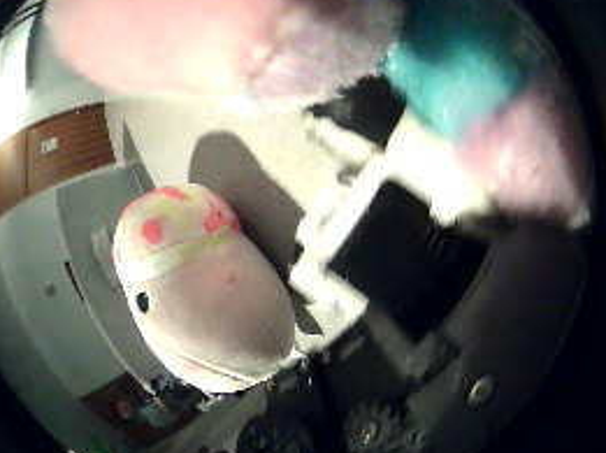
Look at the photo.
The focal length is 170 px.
Along the camera's viewing axis, pixel column 200, row 180 is 0.13 metres out.
The range from the camera to pixel column 205, row 256 is 0.07 metres.
The camera's distance to pixel column 119, row 184 is greater than its distance to pixel column 286, row 240 by 0.08 metres.
